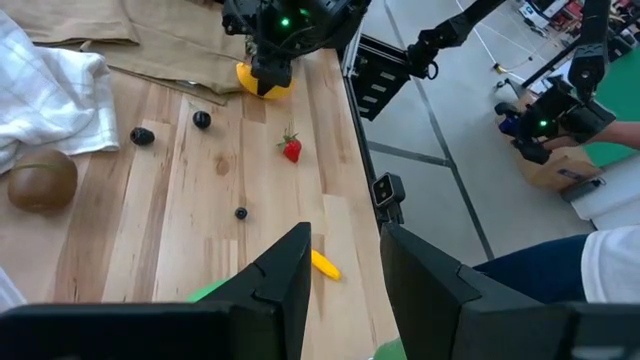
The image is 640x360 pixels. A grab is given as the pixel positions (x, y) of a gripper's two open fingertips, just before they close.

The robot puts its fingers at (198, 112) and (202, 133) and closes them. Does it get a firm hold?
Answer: Yes

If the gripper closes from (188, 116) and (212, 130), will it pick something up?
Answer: Yes

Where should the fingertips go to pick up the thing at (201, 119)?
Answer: [[195, 108], [204, 137]]

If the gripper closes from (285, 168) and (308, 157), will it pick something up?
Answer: No

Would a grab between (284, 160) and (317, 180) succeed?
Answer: No

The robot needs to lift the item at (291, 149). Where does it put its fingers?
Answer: [[273, 142], [303, 161]]

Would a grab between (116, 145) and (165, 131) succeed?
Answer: No

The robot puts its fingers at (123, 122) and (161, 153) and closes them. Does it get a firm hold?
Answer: Yes

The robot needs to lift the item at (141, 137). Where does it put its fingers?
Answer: [[139, 123], [145, 156]]

